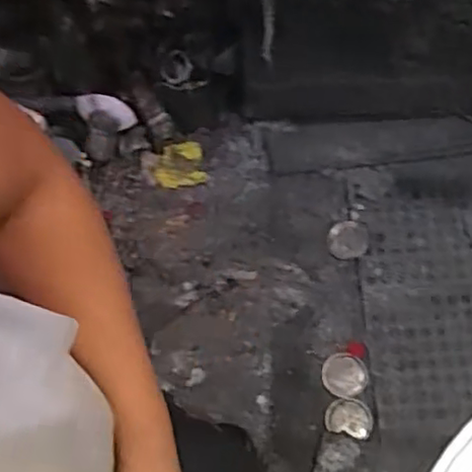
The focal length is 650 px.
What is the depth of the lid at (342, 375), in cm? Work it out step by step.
Opposite edges: (321, 375), (369, 375)
Physical span ≈ 10.7 cm
Apparent span = 369 − 321 = 48 px
Distance from the camera = focal length × physical span / apparent span = 650 × 10.7 / 48 = 144.9 cm
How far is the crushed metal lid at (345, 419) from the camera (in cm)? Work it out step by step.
Opposite edges: (323, 419), (373, 419)
Physical span ≈ 10.9 cm
Apparent span = 373 − 323 = 50 px
Distance from the camera = focal length × physical span / apparent span = 650 × 10.9 / 50 = 141.7 cm
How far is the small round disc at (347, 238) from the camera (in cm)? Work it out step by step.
Opposite edges: (326, 240), (369, 240)
Physical span ≈ 10.1 cm
Apparent span = 369 − 326 = 43 px
Distance from the camera = focal length × physical span / apparent span = 650 × 10.1 / 43 = 152.7 cm
